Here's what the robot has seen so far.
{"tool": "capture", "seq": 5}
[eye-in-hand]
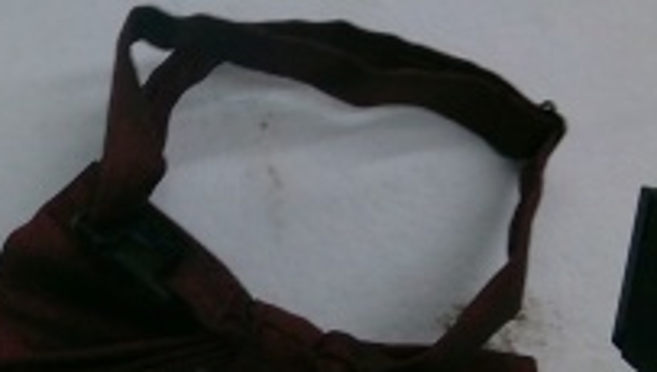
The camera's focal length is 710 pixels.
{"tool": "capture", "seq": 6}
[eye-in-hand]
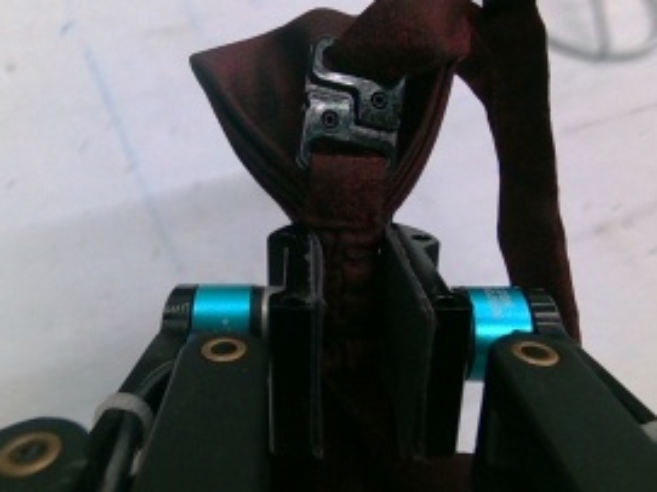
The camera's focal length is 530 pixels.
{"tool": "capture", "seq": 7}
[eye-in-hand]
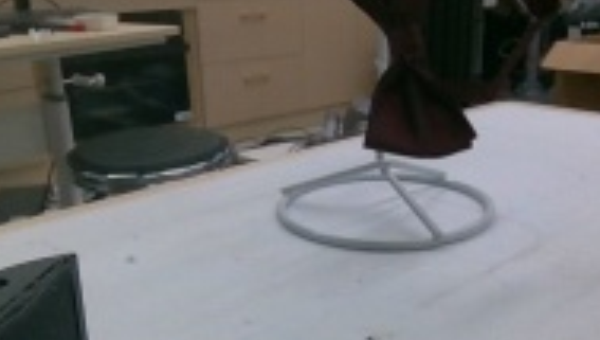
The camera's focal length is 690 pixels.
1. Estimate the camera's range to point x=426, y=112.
13.1 inches
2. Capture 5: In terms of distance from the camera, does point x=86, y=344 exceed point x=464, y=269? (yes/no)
no
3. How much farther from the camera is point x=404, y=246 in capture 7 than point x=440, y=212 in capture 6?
5.8 inches
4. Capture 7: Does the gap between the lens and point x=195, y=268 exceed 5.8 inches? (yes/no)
yes
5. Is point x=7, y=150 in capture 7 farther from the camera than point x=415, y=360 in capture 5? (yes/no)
yes
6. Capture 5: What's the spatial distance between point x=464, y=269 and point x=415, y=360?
1.7 inches
